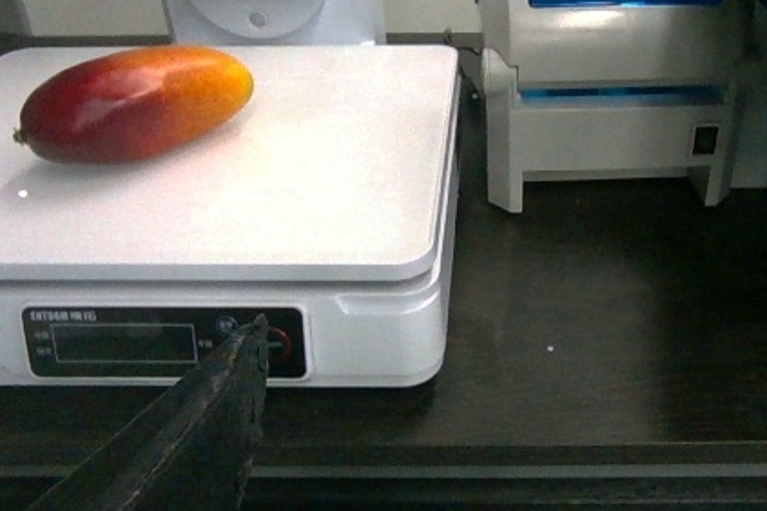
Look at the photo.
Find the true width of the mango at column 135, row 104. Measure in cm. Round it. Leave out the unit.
6

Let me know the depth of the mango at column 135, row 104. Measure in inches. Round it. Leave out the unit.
15

